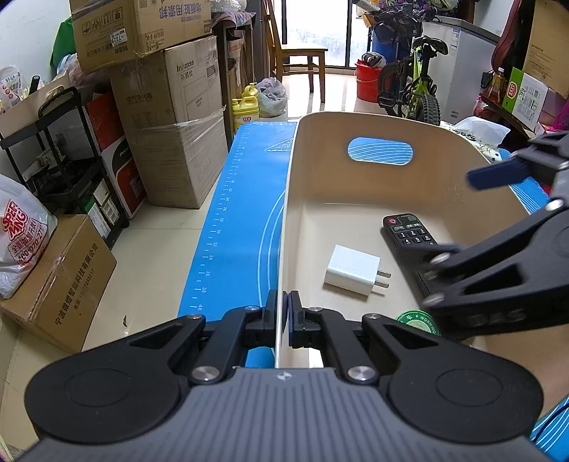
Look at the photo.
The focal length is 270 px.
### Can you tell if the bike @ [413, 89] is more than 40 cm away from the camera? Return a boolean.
true

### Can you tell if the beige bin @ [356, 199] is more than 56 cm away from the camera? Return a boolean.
false

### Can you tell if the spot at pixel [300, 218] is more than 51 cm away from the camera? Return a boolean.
false

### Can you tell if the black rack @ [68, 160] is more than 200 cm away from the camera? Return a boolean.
false

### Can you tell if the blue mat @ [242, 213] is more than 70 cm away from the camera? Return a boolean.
false

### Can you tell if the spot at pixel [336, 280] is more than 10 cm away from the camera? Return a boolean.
true

